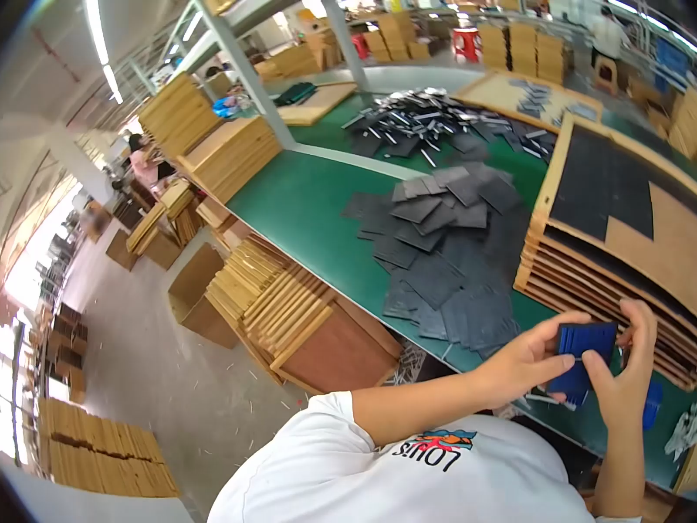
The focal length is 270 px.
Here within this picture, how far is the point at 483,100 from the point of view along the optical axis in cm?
65.3

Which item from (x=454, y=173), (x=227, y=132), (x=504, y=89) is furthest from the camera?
(x=227, y=132)

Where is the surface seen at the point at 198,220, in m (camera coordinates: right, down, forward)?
(-1.357, -0.372, 2.133)

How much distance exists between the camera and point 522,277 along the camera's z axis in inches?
13.53

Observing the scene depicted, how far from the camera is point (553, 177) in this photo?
0.254m

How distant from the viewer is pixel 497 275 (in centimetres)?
39.6

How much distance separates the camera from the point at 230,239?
5.013 ft

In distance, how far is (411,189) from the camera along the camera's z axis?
543 mm

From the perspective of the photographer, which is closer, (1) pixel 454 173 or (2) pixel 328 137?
(1) pixel 454 173

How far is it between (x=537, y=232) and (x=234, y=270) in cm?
100.7

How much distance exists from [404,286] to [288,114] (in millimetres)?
1000

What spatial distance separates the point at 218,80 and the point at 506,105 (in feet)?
7.493

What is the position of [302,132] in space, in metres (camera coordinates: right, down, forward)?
(-0.173, -0.478, 0.903)

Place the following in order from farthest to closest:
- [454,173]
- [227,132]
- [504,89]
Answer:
[227,132]
[504,89]
[454,173]

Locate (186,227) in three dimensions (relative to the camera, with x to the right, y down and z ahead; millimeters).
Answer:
(-1429, -302, 2049)

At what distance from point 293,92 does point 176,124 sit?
60.2cm

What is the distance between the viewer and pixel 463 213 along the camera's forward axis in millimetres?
466

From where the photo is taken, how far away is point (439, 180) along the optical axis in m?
0.537

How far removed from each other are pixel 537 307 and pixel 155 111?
1.358 metres

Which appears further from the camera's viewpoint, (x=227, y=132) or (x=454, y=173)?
(x=227, y=132)

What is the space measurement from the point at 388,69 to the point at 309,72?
1526mm

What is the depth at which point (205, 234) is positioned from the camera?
2.061 m
